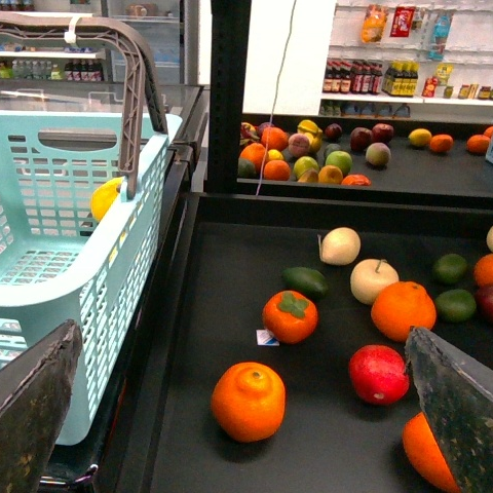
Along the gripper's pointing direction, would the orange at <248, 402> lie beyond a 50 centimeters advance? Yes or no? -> no
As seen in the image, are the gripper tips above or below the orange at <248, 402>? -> The gripper tips appear above the orange at <248, 402> in the image.
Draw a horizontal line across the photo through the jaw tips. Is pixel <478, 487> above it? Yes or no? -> No.
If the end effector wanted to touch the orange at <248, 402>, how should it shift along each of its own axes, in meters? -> You'd move 0.039 meters to the right, 0.319 meters down and 0.245 meters forward.
